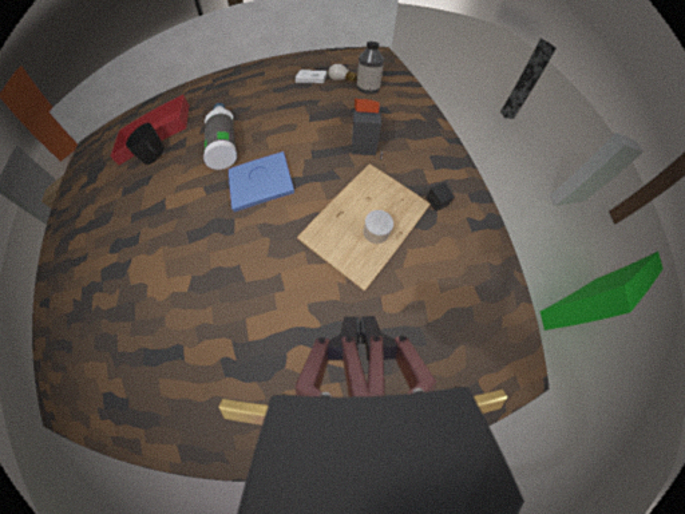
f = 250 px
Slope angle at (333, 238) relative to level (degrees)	0
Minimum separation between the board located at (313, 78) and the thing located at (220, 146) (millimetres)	218
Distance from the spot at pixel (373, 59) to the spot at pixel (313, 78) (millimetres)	190
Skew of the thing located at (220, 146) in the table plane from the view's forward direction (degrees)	21
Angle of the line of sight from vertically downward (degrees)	19
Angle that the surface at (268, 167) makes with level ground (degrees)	7
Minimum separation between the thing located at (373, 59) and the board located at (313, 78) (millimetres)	96
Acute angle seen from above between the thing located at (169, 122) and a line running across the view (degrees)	20
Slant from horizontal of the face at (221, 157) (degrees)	90
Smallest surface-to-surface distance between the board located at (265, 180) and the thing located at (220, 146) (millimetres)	18
